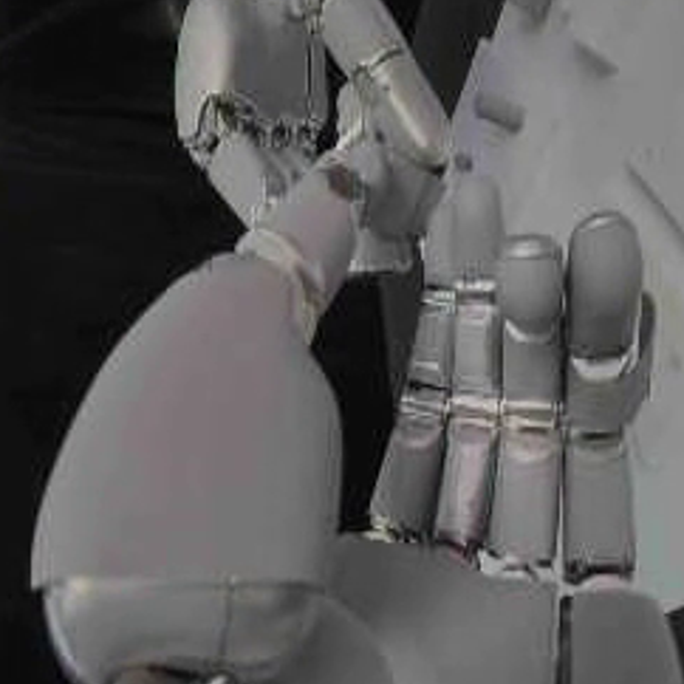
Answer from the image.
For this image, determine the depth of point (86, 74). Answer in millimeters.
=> 1239 millimeters
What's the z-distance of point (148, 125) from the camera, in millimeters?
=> 1383 millimeters
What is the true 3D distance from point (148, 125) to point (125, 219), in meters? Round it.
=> 0.51 meters
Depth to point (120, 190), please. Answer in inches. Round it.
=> 45 inches
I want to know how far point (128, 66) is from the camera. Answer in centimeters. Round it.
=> 126 centimeters
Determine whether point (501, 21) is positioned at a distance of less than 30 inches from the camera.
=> yes
